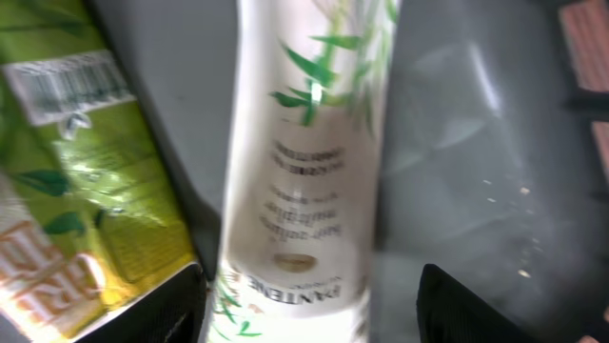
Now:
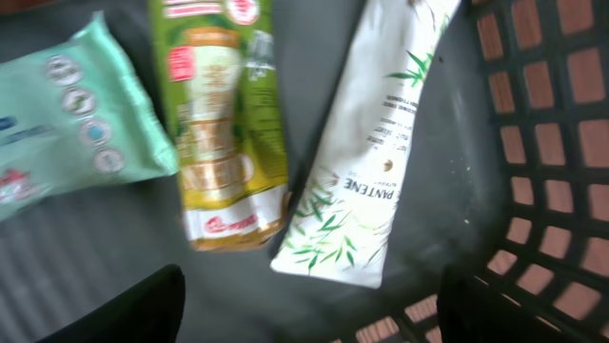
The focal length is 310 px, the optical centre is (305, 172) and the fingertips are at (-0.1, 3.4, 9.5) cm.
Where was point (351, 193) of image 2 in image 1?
[261, 298]
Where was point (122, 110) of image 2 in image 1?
out of view
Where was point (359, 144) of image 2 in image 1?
[253, 225]
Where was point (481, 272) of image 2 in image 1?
out of view
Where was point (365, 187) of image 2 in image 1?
[277, 293]
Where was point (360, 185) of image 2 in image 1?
[269, 289]
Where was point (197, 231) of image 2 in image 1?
out of view
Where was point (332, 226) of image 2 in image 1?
[250, 333]
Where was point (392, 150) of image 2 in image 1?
[303, 240]
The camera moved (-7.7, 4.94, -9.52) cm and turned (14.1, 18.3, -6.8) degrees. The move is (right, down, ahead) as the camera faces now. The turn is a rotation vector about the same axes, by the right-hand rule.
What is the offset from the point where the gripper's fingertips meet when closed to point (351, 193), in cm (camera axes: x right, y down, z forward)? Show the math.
In image 1: (261, 298)
Lens distortion: small
Corrected for the turn = (261, 298) rotated by (-14.1, -18.3, 6.8) degrees = (109, 408)
Disparity in x = 109 - 351 = -242 px
Pixels from centre = 109 - 305 = -196 px
Depth = (focal length * move right - pixels from centre * move ahead) / disparity = (310 * (-7.7) - (-196) * (-9.52)) / (-242) = (-2387 - 1865.92) / (-242) = -4252.92 / (-242) = 17.6 cm
Right of the camera = (x - centre x) * depth / focal length = (351 - 305) * 17.6 / 310 = 2.6 cm
Down from the camera = (y - centre y) * depth / focal length = (193 - 172) * 17.6 / 310 = 1.2 cm
From the fingertips = (right, down, depth) - fingertips = (2.6, 1.2, 17.6) - (-0.1, 3.4, 9.5) = (2.7, -2.2, 8.1) cm
Between the fingers? no
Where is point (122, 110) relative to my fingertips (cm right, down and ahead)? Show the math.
In image 1: out of view, so can't triangulate
Estimated depth ≈ 15.8 cm
Right of the camera = (x - centre x) * depth / focal length = (122 - 305) * 15.8 / 310 = -9.3 cm
Down from the camera = (y - centre y) * depth / focal length = (110 - 172) * 15.8 / 310 = -3.2 cm
From the fingertips = (right, down, depth) - fingertips = (-9.3, -3.2, 15.8) - (-0.1, 3.4, 9.5) = (-9.2, -6.6, 6.3) cm
Between the fingers? no
